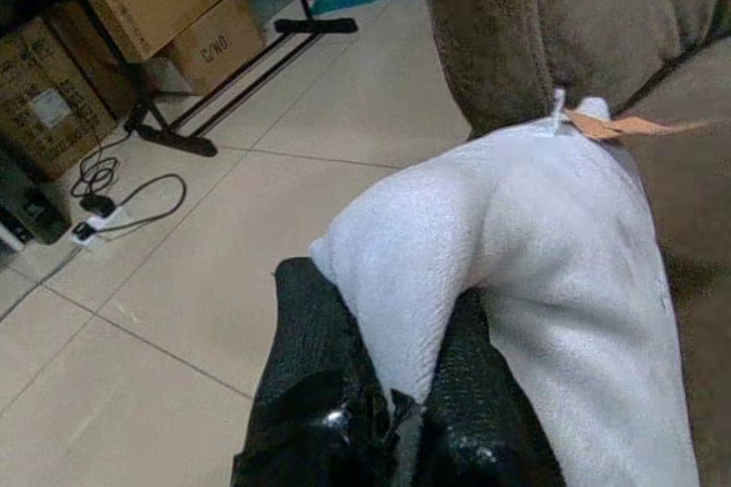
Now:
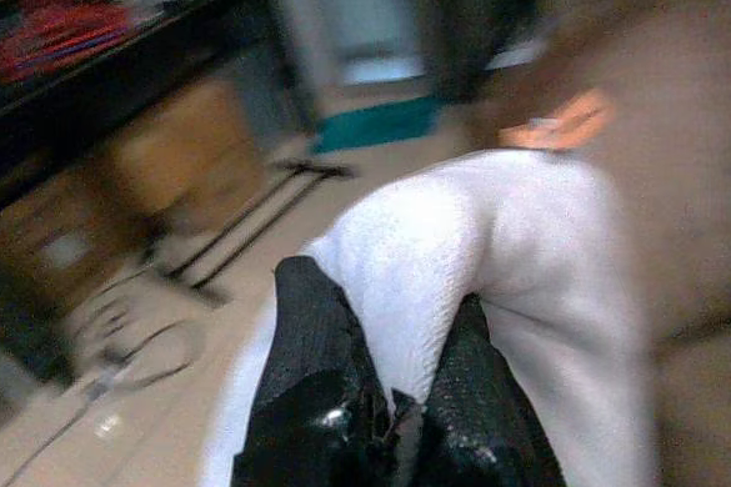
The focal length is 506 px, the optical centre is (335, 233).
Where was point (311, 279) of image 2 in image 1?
on the gripper
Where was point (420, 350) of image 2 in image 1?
moved
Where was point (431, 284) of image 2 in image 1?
moved
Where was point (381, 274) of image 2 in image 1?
moved
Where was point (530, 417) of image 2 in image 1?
on the gripper
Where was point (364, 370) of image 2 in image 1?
on the gripper
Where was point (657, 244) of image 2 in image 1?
out of view
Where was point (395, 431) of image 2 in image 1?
on the gripper
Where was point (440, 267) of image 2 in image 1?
moved
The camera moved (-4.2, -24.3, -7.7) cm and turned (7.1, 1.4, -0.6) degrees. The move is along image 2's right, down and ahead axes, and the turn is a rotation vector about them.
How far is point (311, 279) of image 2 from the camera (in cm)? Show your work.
Same point in image 1: it moves with the camera, so can't triangulate
Depth by eye ≈ 7.8 cm
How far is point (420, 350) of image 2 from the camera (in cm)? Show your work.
Same point in image 1: it moved, so can't triangulate
Depth by eye ≈ 6.4 cm
